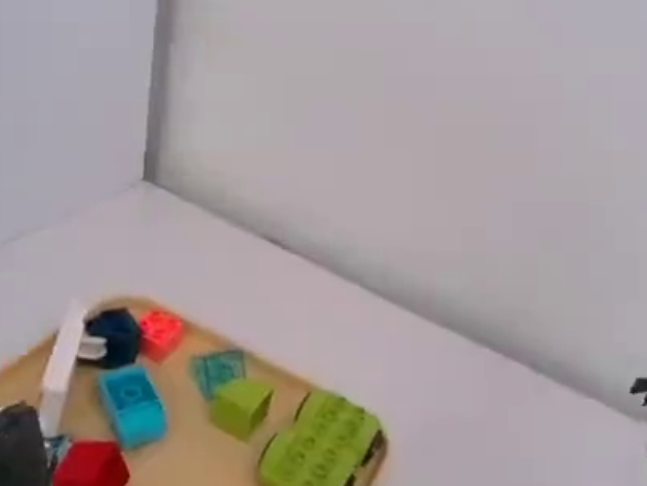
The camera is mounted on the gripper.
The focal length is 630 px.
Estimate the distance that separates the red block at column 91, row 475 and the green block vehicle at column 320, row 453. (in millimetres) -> Approximately 146 millimetres
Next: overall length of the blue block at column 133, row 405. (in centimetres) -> Approximately 5.8 centimetres
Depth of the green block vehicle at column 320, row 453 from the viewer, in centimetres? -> Approximately 42.6 centimetres
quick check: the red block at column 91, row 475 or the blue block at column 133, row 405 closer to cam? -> The red block
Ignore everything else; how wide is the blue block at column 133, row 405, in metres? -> Approximately 0.037 metres
